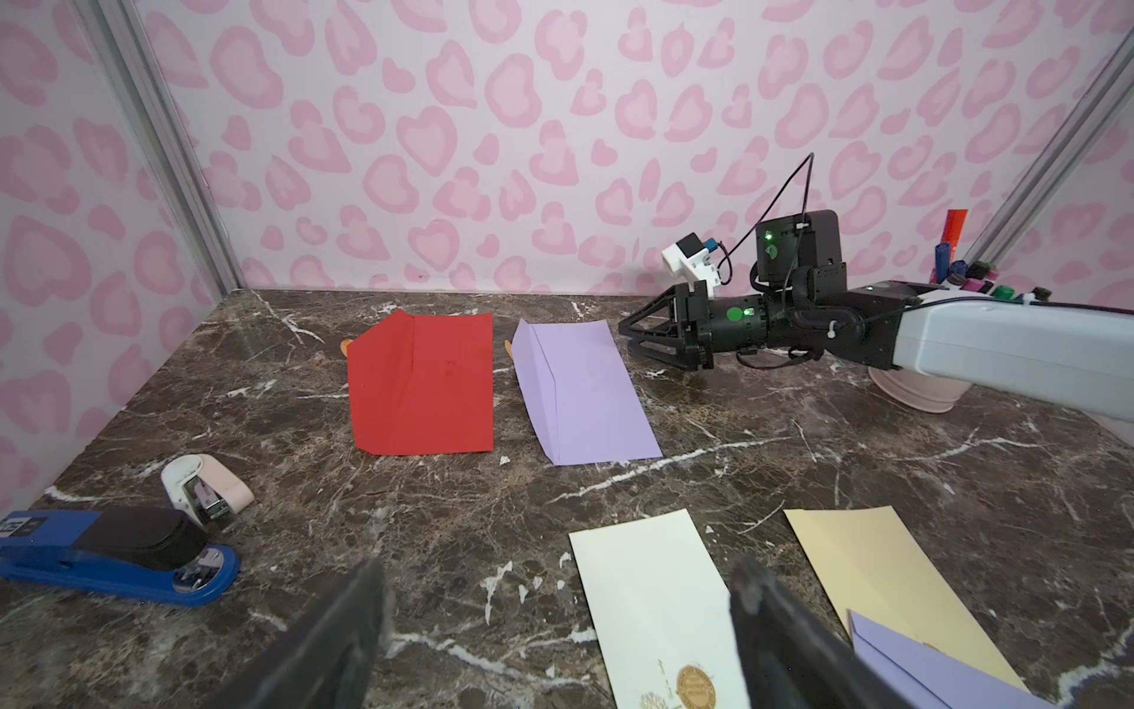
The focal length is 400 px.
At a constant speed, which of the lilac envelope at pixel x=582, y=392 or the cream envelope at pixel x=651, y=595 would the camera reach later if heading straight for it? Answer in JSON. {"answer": "the lilac envelope"}
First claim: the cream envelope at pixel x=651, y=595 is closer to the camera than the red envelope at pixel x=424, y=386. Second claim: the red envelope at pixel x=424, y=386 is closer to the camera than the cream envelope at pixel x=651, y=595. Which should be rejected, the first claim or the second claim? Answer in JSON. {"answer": "the second claim"}
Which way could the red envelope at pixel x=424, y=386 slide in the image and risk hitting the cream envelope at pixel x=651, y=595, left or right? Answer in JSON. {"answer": "right"}
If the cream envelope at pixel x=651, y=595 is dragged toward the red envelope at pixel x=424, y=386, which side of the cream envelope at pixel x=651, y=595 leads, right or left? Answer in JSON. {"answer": "left"}
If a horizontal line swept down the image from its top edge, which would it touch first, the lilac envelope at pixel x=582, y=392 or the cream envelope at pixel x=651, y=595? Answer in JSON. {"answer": "the lilac envelope"}
